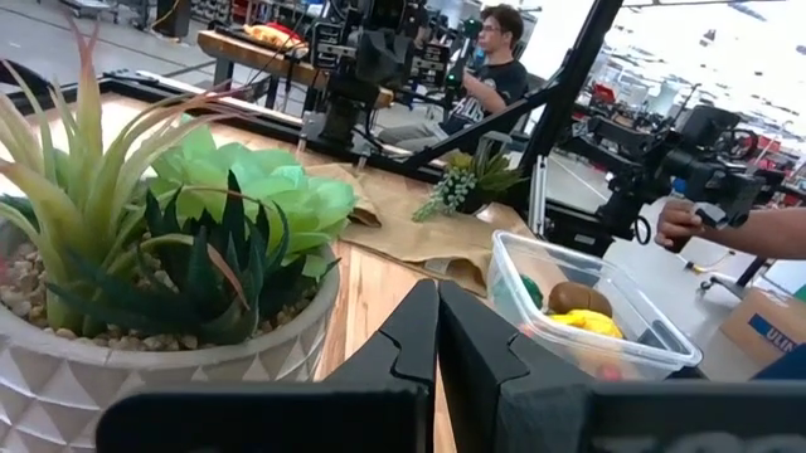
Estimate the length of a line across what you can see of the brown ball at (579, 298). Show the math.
Real size ≈ 6.2 cm
Edge pixels: (549, 297), (607, 300)
Apparent size = sqrt((607 - 549)^2 + (300 - 297)^2) = 58 px
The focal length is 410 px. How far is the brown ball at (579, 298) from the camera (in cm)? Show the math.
Depth = focal length * real size / apparent size = 410 * 6.2 / 58 = 43.8 cm
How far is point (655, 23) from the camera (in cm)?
421.0
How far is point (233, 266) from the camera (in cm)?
12.4
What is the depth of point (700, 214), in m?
0.597
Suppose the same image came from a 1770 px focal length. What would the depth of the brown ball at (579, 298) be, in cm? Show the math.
Depth = focal length * real size / apparent size = 1770 * 6.2 / 58 = 189.2 cm
